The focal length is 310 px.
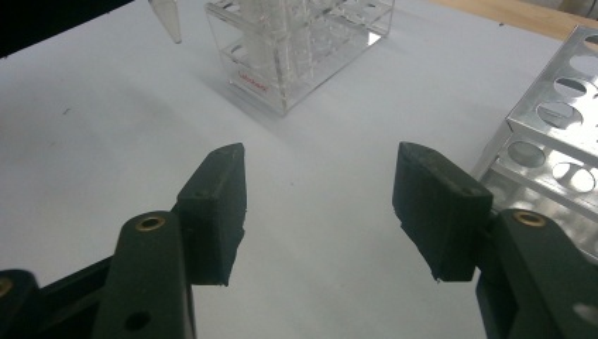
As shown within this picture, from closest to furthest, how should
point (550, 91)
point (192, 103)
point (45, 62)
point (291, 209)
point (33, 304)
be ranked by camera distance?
point (33, 304)
point (550, 91)
point (291, 209)
point (192, 103)
point (45, 62)

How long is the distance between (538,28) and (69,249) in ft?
1.618

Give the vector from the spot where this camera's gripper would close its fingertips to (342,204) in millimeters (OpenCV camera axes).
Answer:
(21, 15, 97)

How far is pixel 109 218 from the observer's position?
0.217 meters

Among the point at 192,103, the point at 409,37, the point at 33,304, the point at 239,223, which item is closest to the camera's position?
the point at 33,304

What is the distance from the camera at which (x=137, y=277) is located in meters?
0.057

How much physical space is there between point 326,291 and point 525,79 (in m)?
0.251

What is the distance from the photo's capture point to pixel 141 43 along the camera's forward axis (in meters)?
0.348

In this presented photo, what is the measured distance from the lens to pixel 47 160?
25.3 cm

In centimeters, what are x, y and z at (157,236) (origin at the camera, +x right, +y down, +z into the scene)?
(-3.1, 1.5, 6.8)

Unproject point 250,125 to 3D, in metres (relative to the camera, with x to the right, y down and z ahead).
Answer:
(-0.040, -0.038, 0.261)

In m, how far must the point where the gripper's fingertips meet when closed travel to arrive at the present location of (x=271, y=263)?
0.095

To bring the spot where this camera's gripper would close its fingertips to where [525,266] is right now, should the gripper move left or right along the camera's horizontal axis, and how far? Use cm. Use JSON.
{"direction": "right", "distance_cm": 3.2}

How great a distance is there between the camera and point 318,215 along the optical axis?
206 mm

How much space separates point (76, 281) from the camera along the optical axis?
66mm

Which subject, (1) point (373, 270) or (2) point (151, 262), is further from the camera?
(1) point (373, 270)

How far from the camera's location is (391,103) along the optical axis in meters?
0.261

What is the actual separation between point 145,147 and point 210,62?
0.118 meters

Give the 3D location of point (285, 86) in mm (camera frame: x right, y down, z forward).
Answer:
(-10, -65, 240)

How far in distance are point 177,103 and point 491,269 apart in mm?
278

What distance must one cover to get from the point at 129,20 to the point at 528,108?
1.411ft

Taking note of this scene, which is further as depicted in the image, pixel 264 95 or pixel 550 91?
pixel 264 95

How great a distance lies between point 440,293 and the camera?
17.2 centimetres

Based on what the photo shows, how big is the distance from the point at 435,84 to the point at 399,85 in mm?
31

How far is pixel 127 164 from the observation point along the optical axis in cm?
24.4

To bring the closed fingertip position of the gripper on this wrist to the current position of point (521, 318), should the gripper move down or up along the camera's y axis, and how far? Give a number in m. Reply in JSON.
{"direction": "down", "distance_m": 0.018}

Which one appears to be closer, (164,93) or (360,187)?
(360,187)
